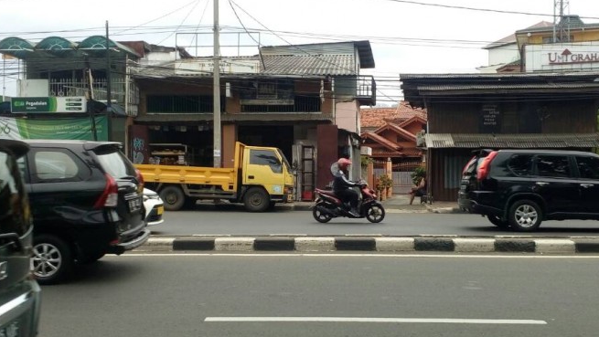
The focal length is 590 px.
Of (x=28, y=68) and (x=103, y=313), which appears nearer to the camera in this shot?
(x=103, y=313)

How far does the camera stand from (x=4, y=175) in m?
3.19

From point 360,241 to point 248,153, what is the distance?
346 inches

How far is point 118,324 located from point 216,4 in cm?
1655

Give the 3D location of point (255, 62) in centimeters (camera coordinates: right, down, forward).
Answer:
(-176, -428, 2405)

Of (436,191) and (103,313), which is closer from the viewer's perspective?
(103,313)

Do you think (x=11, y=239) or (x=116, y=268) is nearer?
(x=11, y=239)

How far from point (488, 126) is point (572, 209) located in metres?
11.5

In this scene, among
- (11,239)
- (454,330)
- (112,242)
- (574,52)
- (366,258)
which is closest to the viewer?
(11,239)

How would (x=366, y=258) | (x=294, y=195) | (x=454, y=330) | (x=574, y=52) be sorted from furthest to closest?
(x=574, y=52) → (x=294, y=195) → (x=366, y=258) → (x=454, y=330)

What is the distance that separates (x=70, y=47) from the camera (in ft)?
78.3

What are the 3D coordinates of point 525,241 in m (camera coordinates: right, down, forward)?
(3.56, 1.15, 9.25)

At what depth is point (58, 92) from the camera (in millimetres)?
25230

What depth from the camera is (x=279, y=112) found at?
23670 mm

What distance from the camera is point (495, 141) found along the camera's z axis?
21685mm

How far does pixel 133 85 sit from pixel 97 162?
1802 centimetres

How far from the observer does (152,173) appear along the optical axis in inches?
688

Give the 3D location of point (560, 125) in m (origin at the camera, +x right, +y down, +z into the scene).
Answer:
(9.94, -1.64, 22.34)

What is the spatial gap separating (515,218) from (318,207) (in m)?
4.33

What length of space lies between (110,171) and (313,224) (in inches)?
275

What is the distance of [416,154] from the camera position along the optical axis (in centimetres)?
3975

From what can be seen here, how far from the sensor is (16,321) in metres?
3.00

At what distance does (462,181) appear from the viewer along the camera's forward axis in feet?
42.3
